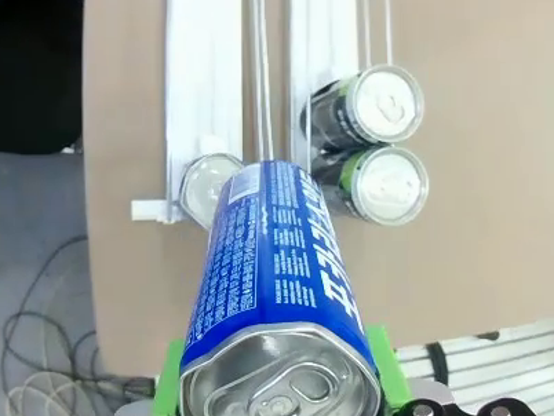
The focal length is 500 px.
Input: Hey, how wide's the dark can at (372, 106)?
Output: 1.9 in.
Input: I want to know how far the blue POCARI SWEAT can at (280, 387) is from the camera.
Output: 4.4 in.
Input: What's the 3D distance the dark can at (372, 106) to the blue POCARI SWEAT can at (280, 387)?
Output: 10.0 in.
